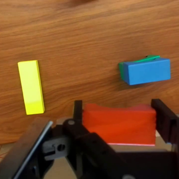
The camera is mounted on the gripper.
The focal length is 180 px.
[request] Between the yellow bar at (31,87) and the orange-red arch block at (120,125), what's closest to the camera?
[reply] the orange-red arch block
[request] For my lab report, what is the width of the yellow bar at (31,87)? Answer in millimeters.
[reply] 32 millimeters
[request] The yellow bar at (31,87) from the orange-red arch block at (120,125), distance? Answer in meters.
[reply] 0.193 meters
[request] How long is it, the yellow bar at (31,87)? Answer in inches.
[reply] 3.6 inches
